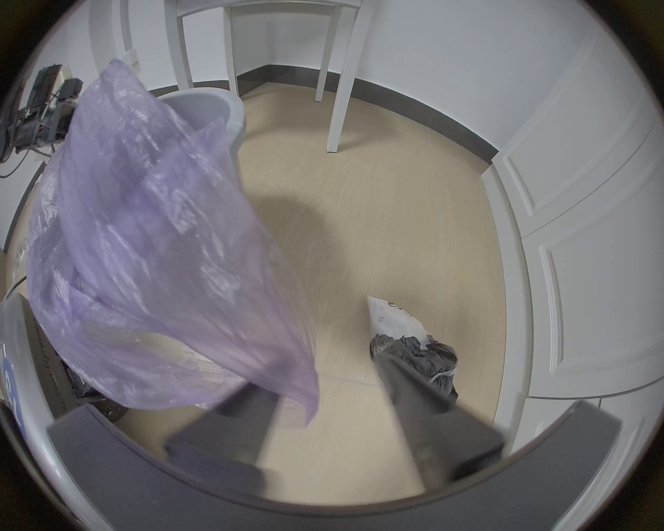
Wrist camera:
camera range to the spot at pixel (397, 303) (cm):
31.6
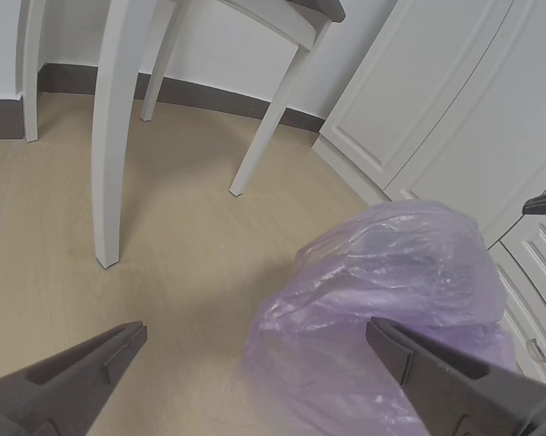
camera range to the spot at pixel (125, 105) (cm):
16.4
